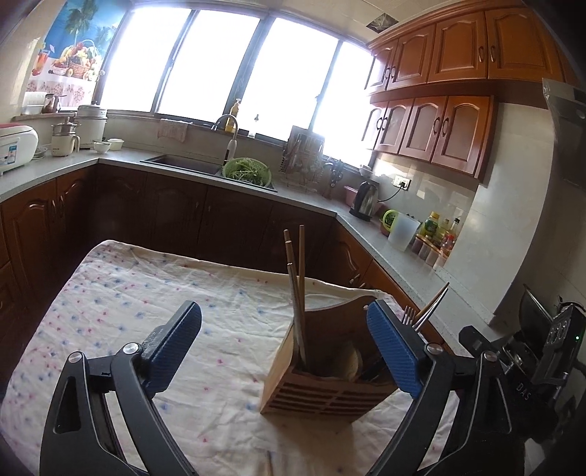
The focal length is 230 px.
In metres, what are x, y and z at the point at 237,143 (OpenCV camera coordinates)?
(-0.318, -0.700, 1.509)

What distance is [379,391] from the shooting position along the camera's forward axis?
0.663ft

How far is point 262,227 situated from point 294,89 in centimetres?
124.1

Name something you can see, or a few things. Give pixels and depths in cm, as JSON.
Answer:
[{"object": "cloth-covered table", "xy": [147, 293], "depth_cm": 35.5}, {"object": "L-shaped counter", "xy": [234, 183], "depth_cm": 111.3}, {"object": "kettle", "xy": [364, 201], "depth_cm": 131.0}, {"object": "wooden utensil holder", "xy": [319, 392], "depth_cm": 20.3}]

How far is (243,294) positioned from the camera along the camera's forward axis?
445mm

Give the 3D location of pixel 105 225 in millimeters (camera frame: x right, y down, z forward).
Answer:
(-1071, -91, 1063)

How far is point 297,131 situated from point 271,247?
0.87 meters

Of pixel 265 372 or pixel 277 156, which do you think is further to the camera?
pixel 277 156

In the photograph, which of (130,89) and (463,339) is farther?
(130,89)

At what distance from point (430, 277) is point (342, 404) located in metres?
0.77

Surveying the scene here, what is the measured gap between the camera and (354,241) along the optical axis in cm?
102.4

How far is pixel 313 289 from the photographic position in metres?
0.52

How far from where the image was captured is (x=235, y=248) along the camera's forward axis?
49.64 inches

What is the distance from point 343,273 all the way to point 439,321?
0.59 meters

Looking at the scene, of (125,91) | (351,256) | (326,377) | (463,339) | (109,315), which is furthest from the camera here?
(125,91)

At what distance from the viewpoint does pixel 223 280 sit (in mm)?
458

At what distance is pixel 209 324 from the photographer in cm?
35.0

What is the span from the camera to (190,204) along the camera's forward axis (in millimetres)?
1116
